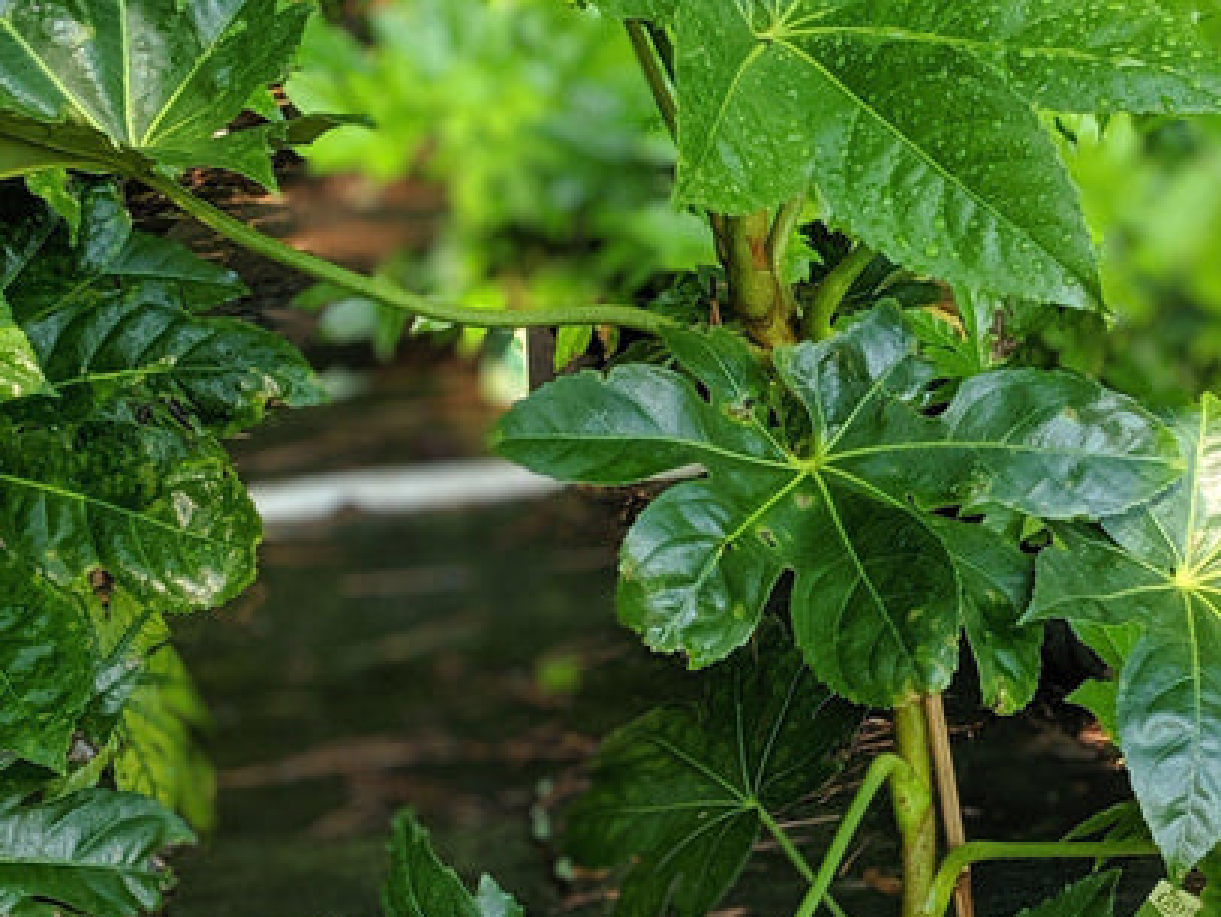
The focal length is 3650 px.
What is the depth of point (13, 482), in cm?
162.8
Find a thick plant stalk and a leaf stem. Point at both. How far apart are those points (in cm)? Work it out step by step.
Thick plant stalk: pixel (915, 864), depth ≈ 163.5 cm
Leaf stem: pixel (389, 287), depth ≈ 150.2 cm
Gap across the image ≈ 33.2 cm
Depth gap = 163.5 - 150.2 = 13.3 cm
Total distance = √(gap across the image² + depth gap²) = √(33.2² + 13.3²) = 35.8 cm
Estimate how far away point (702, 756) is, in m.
1.728
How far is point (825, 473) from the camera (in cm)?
149.9
